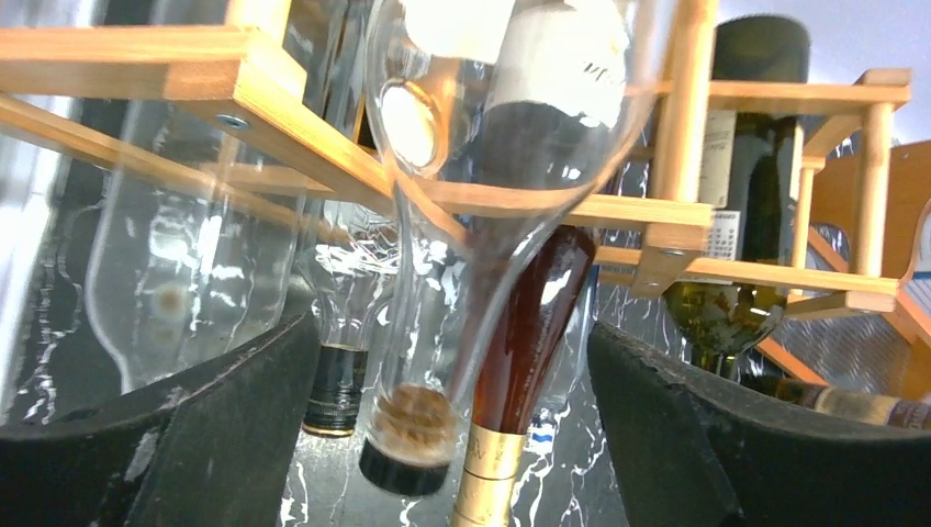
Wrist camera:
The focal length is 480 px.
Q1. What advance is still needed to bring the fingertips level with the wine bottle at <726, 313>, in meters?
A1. 0.085 m from the fingertips.

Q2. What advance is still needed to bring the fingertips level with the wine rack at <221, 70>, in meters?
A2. 0.011 m from the fingertips.

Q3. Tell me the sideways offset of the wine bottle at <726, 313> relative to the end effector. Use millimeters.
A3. Roughly 171 mm to the right for the wine bottle at <726, 313>.

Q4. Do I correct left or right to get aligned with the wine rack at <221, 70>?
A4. Left, as far as I can tell.

